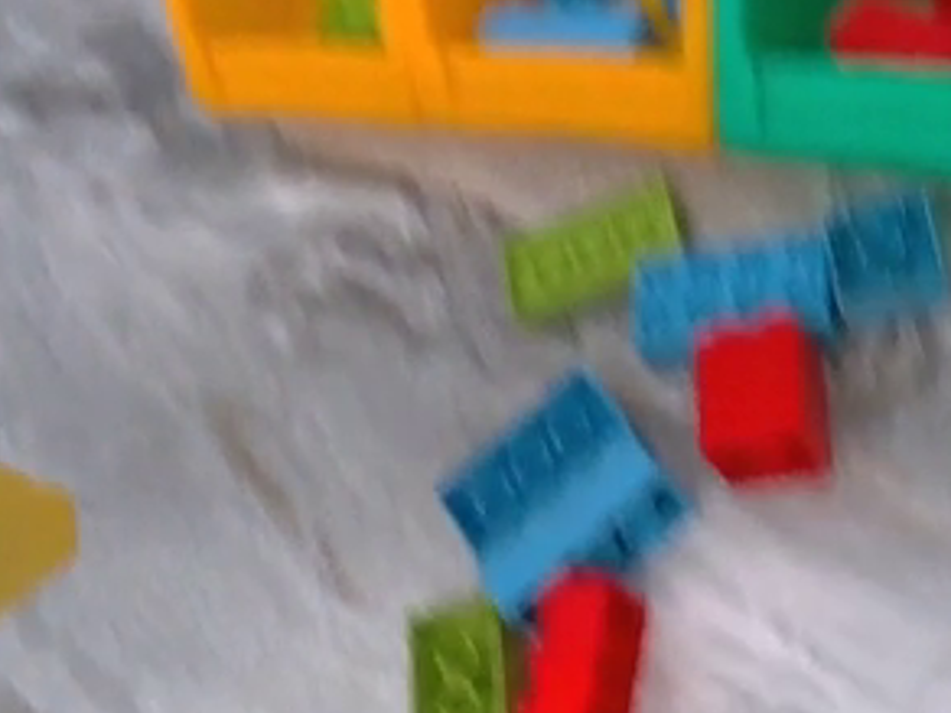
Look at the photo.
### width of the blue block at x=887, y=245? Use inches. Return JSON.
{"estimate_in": 1.3}

